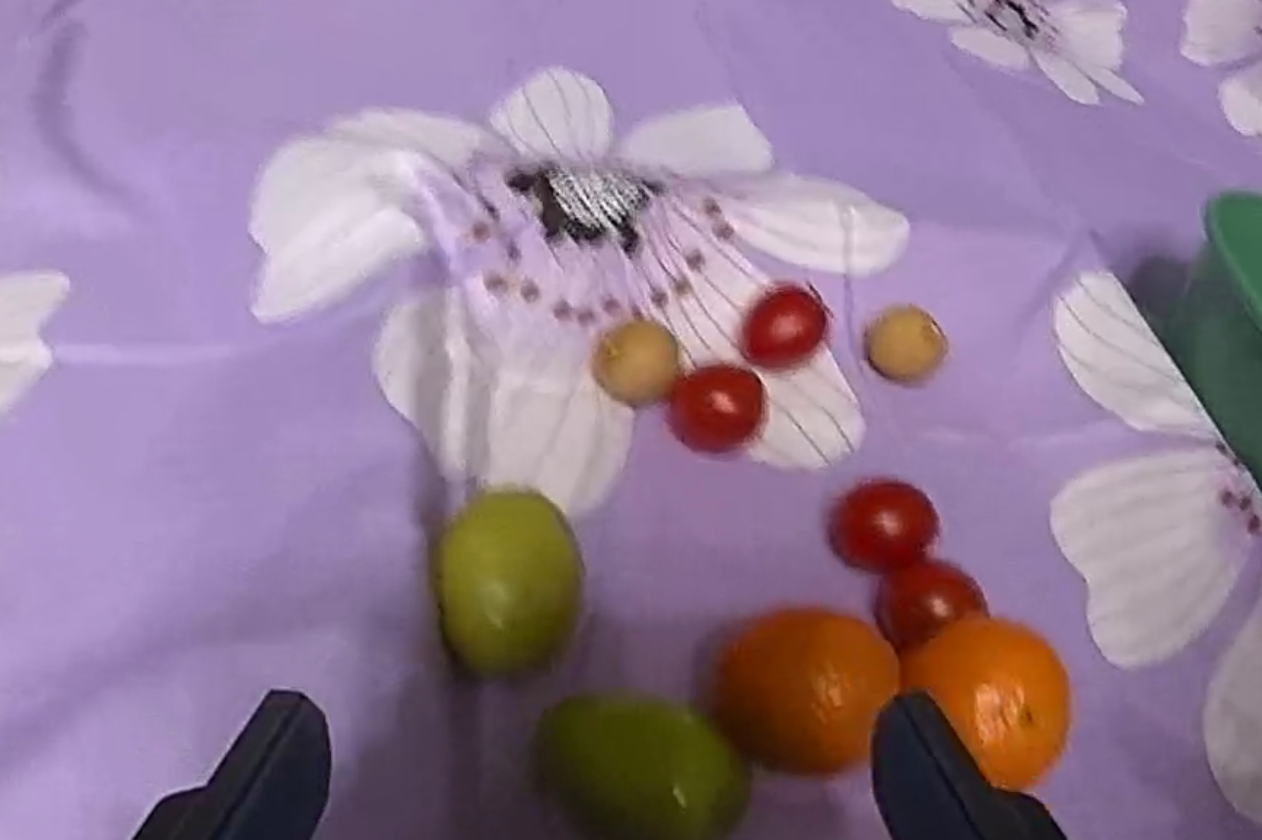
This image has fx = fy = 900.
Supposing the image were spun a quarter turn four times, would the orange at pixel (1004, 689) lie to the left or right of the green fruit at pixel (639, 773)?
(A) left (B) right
(B)

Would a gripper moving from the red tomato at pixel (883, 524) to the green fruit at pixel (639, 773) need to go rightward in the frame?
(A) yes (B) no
(B)

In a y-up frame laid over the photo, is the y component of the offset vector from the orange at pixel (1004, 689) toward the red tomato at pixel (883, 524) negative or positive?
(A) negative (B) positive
(B)

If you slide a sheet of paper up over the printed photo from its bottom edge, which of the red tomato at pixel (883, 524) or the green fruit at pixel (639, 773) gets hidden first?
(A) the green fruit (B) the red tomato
(A)

